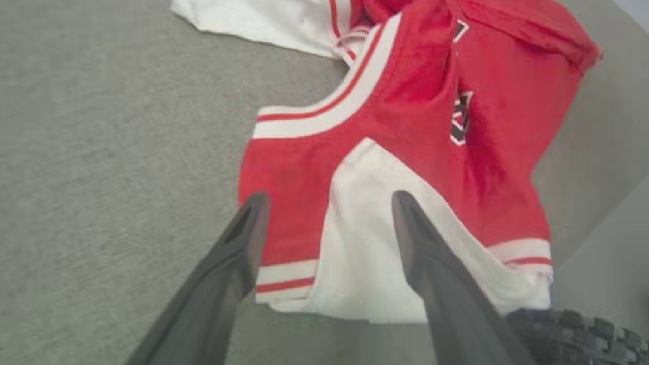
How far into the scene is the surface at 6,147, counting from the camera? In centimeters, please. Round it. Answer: 16 centimeters
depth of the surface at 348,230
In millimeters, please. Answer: 156 millimeters
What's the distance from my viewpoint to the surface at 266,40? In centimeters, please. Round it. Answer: 21 centimeters
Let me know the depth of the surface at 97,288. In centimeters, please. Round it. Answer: 14 centimeters
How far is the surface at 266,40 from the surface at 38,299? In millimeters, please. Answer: 186 millimeters
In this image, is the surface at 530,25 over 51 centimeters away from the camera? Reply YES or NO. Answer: NO
